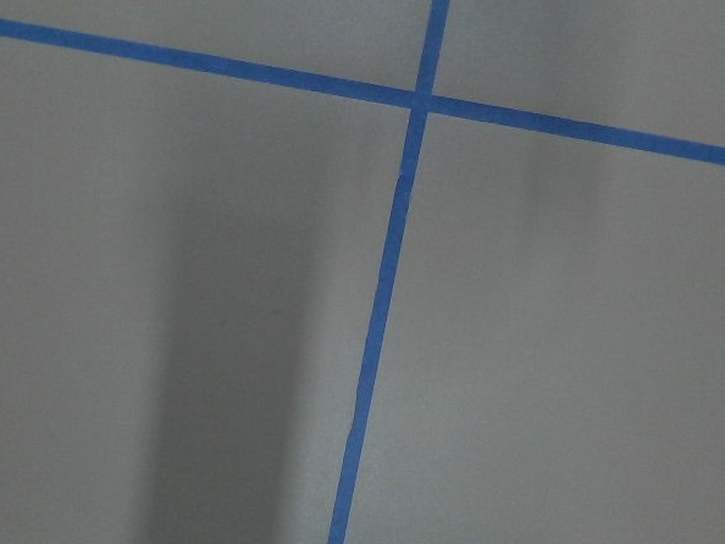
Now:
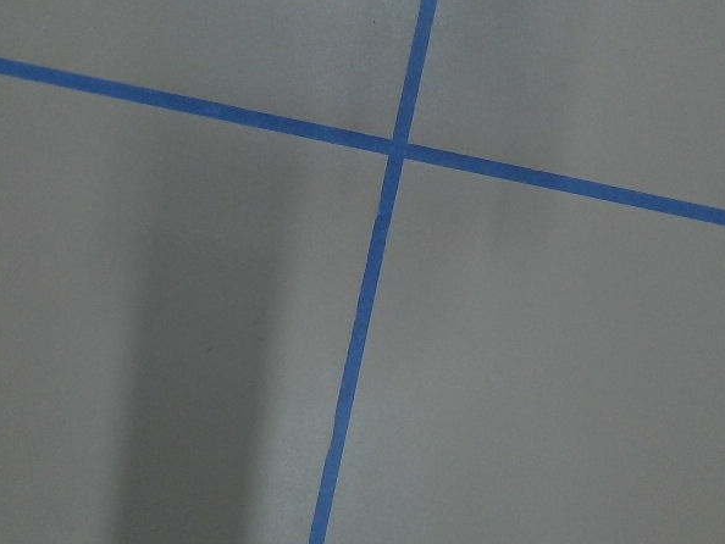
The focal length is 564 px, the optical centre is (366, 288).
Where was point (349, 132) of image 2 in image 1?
[367, 85]
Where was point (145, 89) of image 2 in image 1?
[150, 46]
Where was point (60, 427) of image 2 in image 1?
[74, 403]
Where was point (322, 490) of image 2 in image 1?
[344, 471]
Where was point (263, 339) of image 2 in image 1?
[278, 312]
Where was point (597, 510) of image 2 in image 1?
[644, 497]
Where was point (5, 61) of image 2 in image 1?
[6, 22]
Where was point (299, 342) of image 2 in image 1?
[317, 314]
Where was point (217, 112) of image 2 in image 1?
[226, 68]
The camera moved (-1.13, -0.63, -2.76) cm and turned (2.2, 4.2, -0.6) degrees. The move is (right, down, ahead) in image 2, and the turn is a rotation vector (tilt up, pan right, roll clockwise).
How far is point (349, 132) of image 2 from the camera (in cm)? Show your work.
Match in image 1: (367, 85)
Lens distortion: small
Corrected for the turn = (367, 85) rotated by (-2.2, -4.2, 0.6) degrees = (328, 108)
Parallax in y = 108 - 132 = -24 px
Pixels from centre = 108 - 288 = -180 px
Depth = (focal length * move down - pixels from centre * move ahead) / parallax = (564 * (-0.63) - (-180) * (-2.76)) / (-24) = (-355.32 - 496.8) / (-24) = -852.12 / (-24) = 35.5 cm
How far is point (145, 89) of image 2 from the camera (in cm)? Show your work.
Match in image 1: (150, 46)
Lens distortion: small
Corrected for the turn = (150, 46) rotated by (-2.2, -4.2, 0.6) degrees = (108, 62)
Parallax in x = 108 - 145 = -37 px
Pixels from centre = 108 - 366 = -258 px
Depth = (focal length * move right - pixels from centre * move ahead) / parallax = (564 * (-1.13) - (-258) * (-2.76)) / (-37) = (-637.32 - 712.08) / (-37) = -1349.4 / (-37) = 36.5 cm
